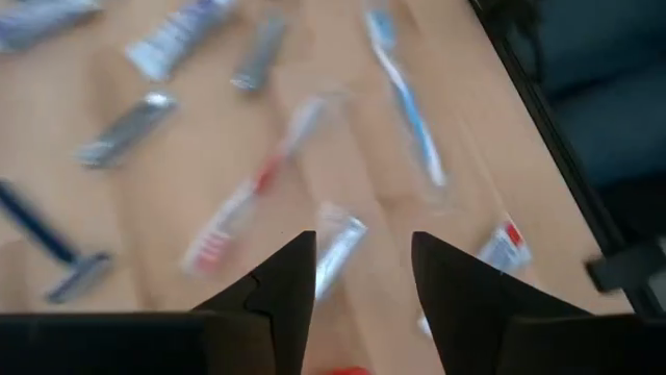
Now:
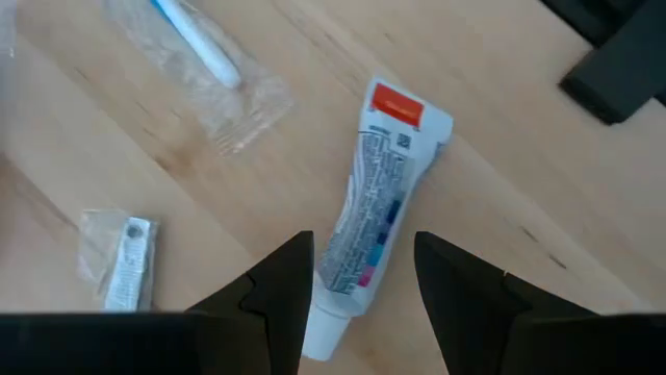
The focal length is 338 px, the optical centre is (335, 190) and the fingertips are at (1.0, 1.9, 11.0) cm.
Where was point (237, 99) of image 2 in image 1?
[440, 193]
